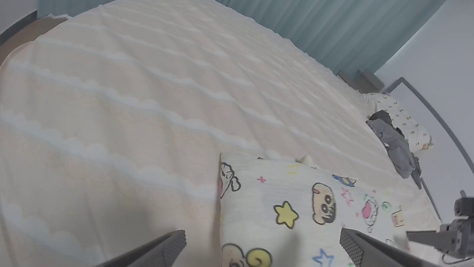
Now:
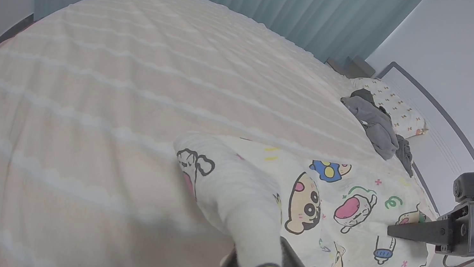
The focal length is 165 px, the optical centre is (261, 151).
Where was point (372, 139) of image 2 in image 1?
[394, 161]
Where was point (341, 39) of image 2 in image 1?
[354, 53]
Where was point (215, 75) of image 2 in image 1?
[302, 121]
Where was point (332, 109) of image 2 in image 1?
[366, 137]
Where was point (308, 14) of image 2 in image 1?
[327, 28]
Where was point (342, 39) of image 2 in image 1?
[355, 53]
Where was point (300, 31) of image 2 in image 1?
[317, 44]
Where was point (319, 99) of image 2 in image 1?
[357, 129]
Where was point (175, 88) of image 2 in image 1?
[289, 144]
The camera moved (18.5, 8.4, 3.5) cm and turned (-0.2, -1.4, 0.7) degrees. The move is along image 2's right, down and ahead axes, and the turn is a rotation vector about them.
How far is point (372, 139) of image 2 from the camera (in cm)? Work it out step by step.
In image 1: (394, 161)
Lens distortion: too large to triangulate
Depth ~ 60.2 cm
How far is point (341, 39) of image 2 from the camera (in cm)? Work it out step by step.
In image 1: (354, 53)
Lens distortion: too large to triangulate
Depth ~ 137.0 cm
